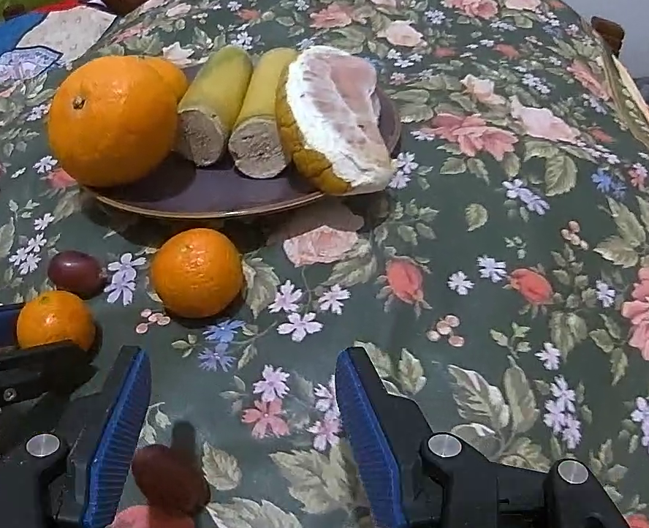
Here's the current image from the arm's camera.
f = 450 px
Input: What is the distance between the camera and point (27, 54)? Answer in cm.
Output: about 72.3 cm
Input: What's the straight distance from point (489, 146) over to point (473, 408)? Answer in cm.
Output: about 15.7 cm
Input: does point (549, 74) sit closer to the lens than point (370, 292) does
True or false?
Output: false
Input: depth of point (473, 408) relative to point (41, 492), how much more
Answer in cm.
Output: about 9.9 cm
